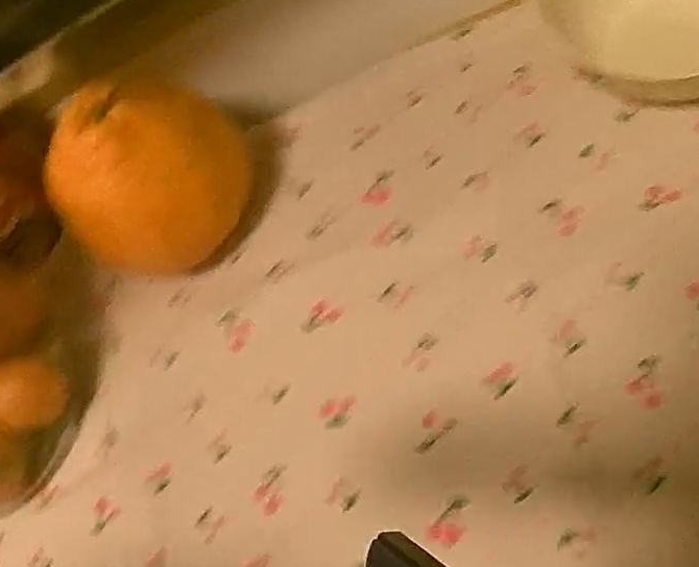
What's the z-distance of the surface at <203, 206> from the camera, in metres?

0.338

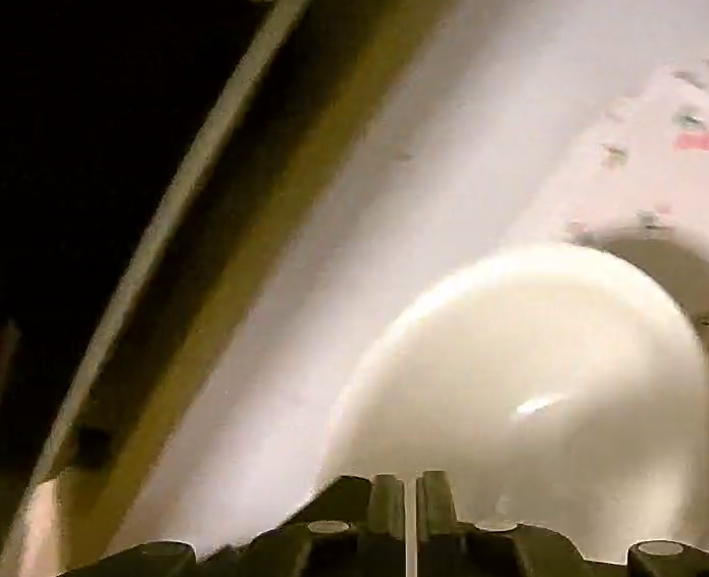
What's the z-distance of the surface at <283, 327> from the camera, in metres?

0.299

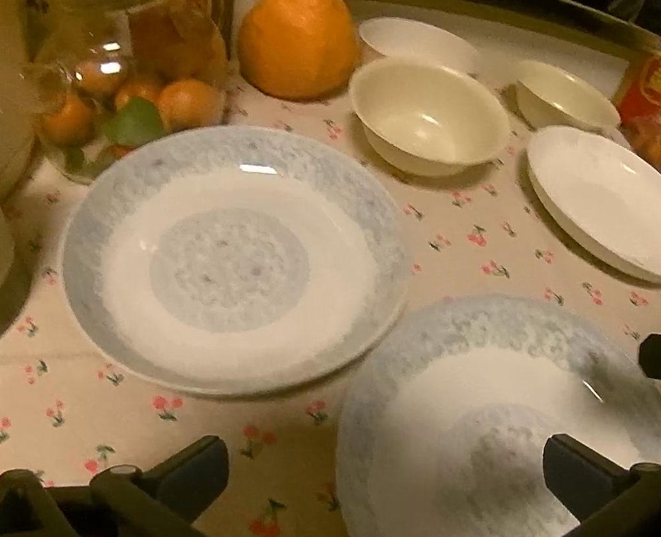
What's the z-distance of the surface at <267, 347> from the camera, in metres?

0.222

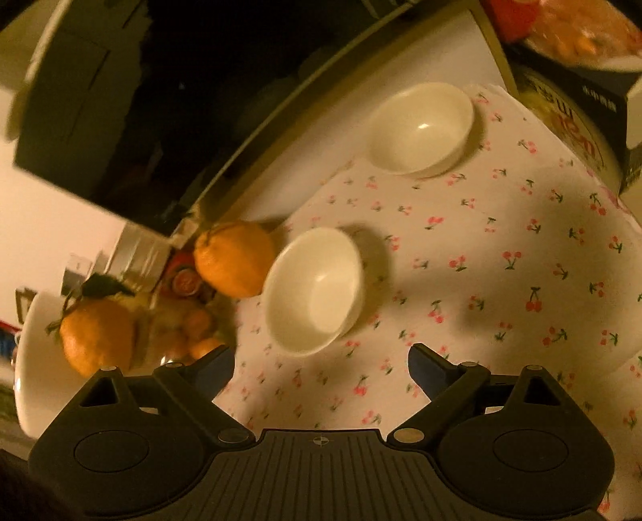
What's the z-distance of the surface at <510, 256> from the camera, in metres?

0.183

